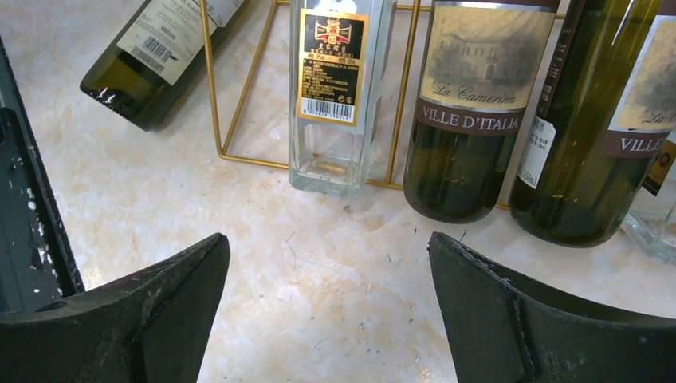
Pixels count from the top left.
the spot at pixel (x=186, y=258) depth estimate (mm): 109
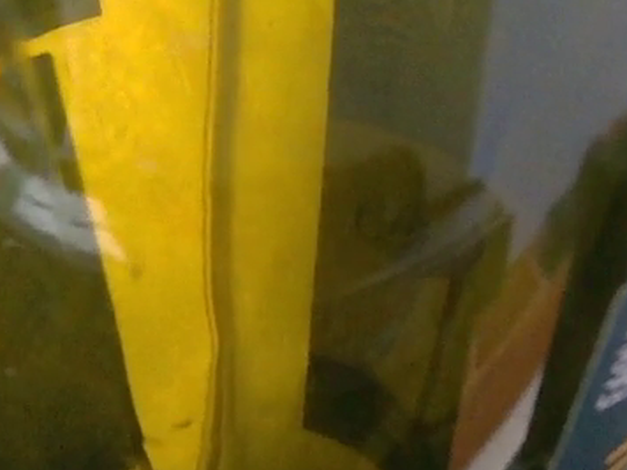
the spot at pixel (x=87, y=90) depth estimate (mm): 46
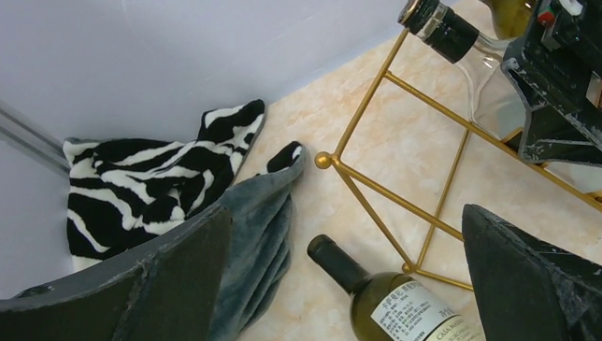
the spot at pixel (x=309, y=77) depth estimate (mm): 675
